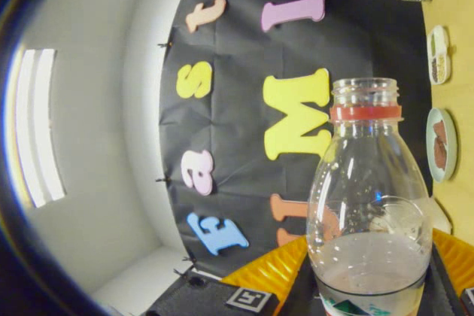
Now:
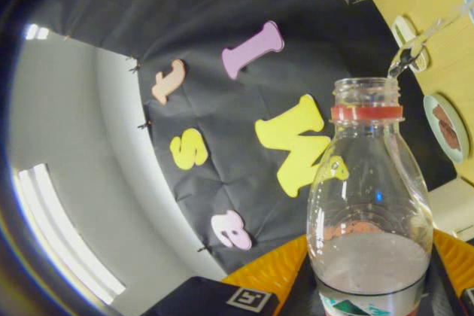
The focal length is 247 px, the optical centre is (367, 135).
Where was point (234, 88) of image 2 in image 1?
[261, 39]
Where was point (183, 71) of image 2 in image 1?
[222, 10]
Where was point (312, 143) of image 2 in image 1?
[311, 115]
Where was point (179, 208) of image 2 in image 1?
[159, 131]
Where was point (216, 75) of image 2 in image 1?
[250, 23]
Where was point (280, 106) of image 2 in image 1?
[296, 70]
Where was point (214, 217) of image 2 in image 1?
[188, 153]
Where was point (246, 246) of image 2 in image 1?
[205, 191]
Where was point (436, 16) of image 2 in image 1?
[472, 35]
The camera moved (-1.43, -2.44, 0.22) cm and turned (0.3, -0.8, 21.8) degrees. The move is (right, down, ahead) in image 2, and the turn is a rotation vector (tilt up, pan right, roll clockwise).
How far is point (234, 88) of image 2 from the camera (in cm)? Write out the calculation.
Same point in image 1: (261, 39)
Lens distortion: too large to triangulate
Estimated depth ≈ 88.6 cm
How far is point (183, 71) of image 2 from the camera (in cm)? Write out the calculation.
Same point in image 1: (222, 10)
Lens distortion: too large to triangulate
Estimated depth ≈ 89.3 cm
